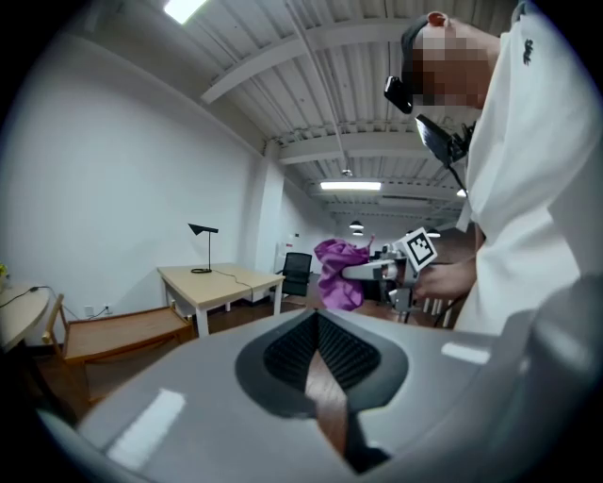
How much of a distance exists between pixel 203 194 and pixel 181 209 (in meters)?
0.292

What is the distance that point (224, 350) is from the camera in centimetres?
5.5

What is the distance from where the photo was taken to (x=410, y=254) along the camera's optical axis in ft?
0.690

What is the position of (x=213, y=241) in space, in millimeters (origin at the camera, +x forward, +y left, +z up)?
(1509, 1064, -5)

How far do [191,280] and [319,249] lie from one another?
113.1cm

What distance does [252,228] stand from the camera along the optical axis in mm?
2016

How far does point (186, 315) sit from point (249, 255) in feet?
3.728

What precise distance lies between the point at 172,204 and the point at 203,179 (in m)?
0.423

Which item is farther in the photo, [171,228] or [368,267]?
[171,228]

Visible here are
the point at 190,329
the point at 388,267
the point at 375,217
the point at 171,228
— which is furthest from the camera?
the point at 375,217

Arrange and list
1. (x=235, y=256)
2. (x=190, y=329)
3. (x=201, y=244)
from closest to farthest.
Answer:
1. (x=190, y=329)
2. (x=201, y=244)
3. (x=235, y=256)

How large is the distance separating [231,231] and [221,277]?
2.615 ft

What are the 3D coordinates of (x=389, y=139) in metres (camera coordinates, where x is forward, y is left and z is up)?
(1.647, -1.260, 1.497)

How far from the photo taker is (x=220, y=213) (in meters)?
1.559

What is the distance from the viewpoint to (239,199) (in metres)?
1.803

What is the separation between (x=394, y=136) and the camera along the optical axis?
161.6 centimetres

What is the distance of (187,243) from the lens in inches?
47.59

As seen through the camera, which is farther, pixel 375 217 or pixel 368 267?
pixel 375 217

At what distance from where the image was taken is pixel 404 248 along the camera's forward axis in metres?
0.219

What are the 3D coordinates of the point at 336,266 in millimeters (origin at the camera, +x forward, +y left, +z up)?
(233, -55, -43)

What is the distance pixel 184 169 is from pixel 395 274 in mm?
1717

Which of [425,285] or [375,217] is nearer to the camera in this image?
[425,285]

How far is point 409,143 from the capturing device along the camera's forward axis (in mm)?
1543
